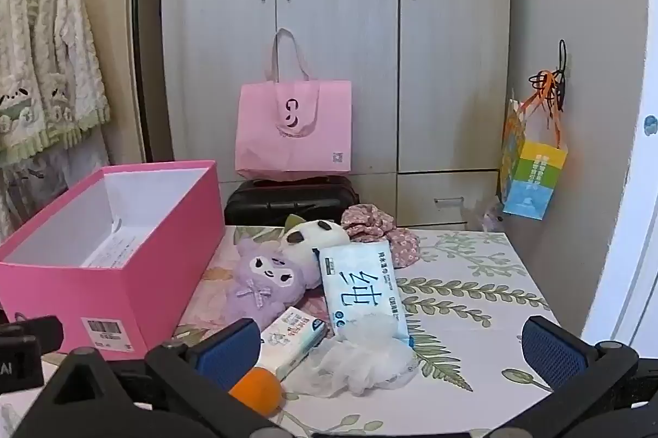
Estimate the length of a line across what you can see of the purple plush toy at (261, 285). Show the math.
Physical size ≈ 7.4 cm
Edge pixels: (233, 280), (303, 294)
Size in pixels = √((303 − 233)² + (294 − 280)²) = 71 px
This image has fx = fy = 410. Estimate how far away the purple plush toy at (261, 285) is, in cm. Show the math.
Depth = focal length × physical size ÷ size in pixels = 410 × 7.4 ÷ 71 = 42.7 cm
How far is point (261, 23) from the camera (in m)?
1.01
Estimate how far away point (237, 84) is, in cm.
107.3
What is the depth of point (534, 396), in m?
0.32
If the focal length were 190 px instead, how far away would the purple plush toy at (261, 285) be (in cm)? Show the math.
Depth = focal length × physical size ÷ size in pixels = 190 × 7.4 ÷ 71 = 19.8 cm
